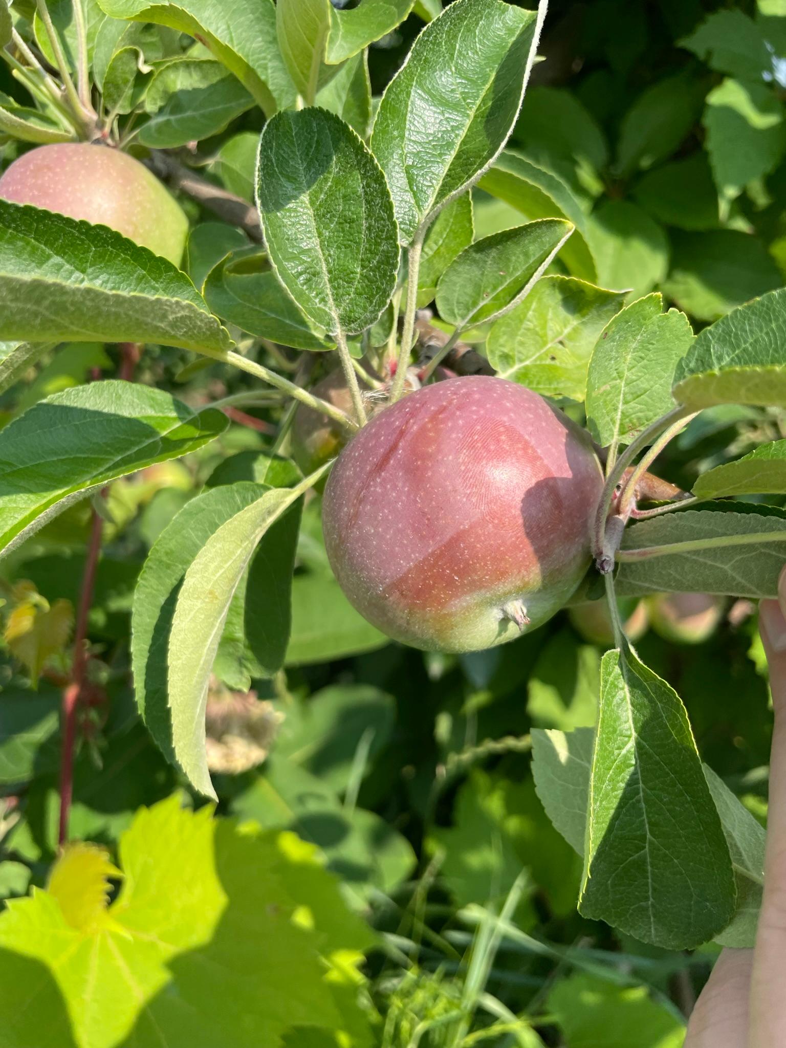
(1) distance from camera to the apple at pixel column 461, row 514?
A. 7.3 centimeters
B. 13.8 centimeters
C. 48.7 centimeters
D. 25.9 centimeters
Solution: D
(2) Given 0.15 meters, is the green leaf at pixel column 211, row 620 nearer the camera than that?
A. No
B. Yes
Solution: A
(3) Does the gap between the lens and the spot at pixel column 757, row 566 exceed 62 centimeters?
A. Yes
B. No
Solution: B
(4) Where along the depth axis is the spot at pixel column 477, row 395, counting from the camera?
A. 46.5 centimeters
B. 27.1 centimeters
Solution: B
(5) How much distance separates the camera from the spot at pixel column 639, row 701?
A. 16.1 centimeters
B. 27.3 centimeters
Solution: B
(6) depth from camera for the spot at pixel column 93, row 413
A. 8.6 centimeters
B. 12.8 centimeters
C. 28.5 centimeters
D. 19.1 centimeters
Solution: C
